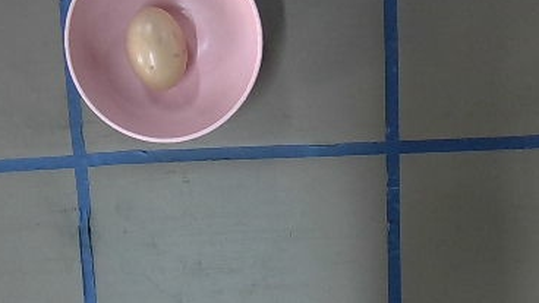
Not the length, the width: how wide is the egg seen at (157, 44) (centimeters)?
5.3 cm
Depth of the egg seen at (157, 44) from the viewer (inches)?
18.6 in
